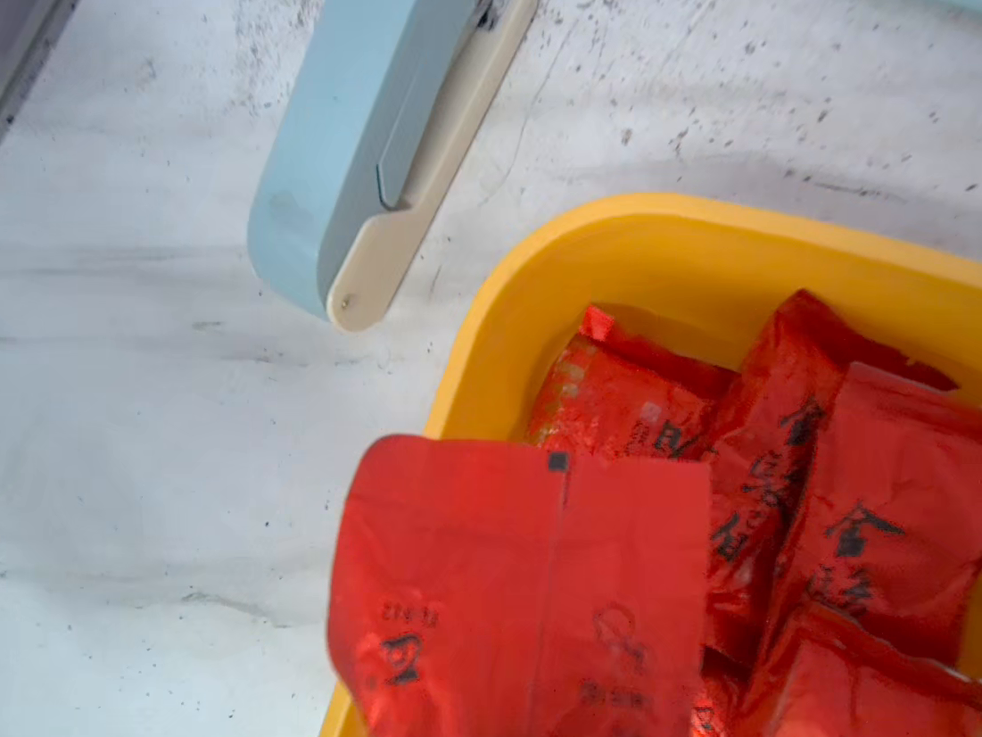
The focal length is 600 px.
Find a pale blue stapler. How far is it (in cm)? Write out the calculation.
Position in the image: (430, 9)
Edges: (301, 66), (471, 140)
Span in the image = sqrt((471 - 301)^2 + (140 - 66)^2) = 185 px
Actual span: about 6.5 cm
Depth = focal length * actual span / span in the image = 600 * 6.5 / 185 = 21.1 cm
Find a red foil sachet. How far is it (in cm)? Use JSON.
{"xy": [929, 477], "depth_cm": 14.6}
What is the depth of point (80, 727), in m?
0.249
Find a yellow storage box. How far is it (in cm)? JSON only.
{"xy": [691, 266], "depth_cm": 17.3}
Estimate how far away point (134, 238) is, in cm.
27.8
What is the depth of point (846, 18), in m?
0.217
